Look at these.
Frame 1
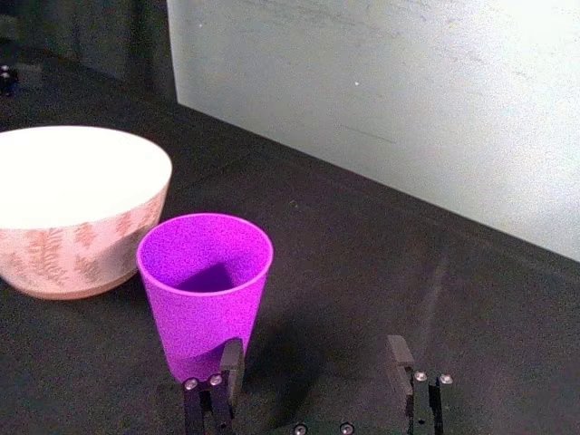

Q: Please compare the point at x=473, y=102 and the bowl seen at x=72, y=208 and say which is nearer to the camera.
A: bowl seen at x=72, y=208
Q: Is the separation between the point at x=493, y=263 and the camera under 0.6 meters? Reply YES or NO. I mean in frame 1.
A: YES.
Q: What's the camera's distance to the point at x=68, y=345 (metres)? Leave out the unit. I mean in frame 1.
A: 0.213
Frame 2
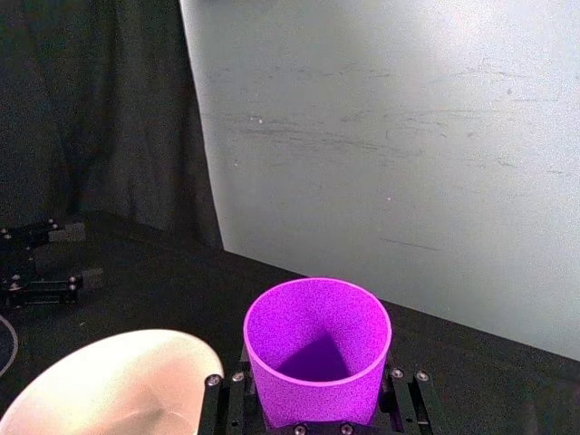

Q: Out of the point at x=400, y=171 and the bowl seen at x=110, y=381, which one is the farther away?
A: point at x=400, y=171
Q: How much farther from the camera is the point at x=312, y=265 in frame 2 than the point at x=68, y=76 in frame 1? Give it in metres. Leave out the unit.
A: 0.301
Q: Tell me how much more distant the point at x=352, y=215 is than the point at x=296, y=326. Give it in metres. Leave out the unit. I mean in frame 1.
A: 0.126
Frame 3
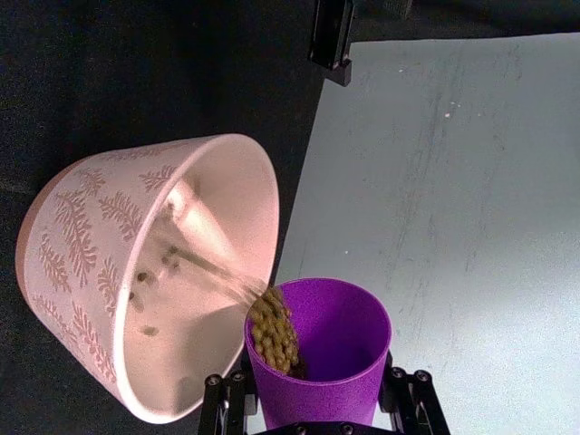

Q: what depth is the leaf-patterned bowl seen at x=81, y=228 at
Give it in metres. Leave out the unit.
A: 0.128
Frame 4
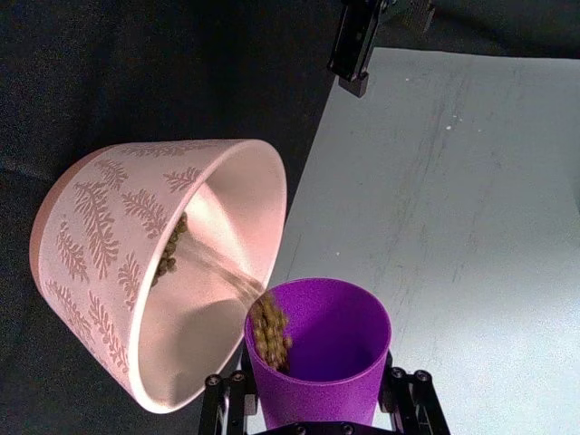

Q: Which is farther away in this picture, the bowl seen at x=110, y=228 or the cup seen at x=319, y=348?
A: cup
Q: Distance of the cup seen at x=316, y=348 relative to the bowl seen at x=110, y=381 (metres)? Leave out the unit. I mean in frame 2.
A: 0.210
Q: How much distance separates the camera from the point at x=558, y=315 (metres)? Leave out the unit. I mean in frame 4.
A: 0.648
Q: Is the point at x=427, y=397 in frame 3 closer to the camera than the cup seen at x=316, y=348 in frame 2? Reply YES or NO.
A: YES.
